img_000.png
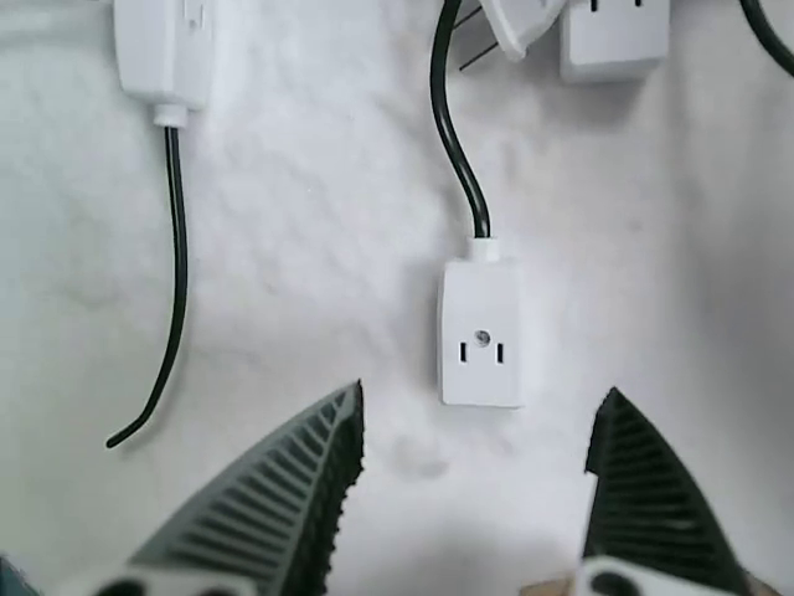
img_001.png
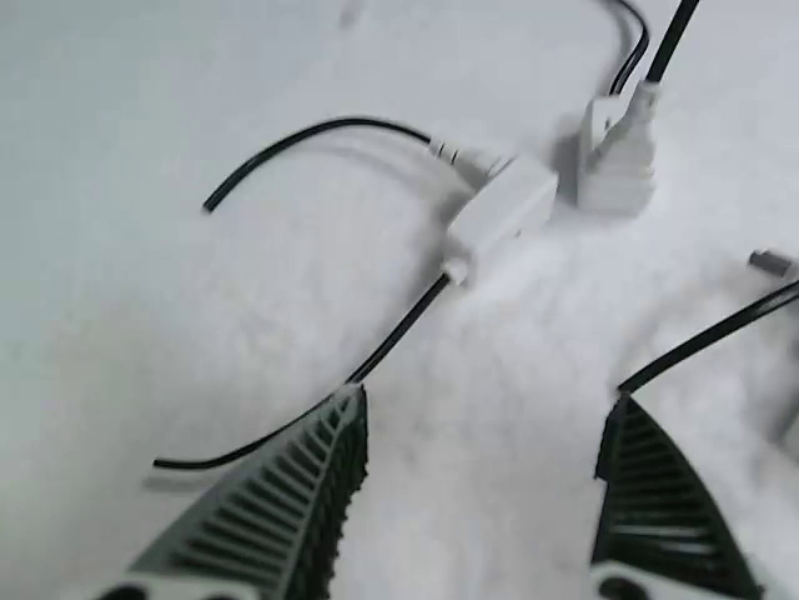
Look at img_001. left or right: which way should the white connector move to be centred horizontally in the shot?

left

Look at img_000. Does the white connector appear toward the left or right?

left

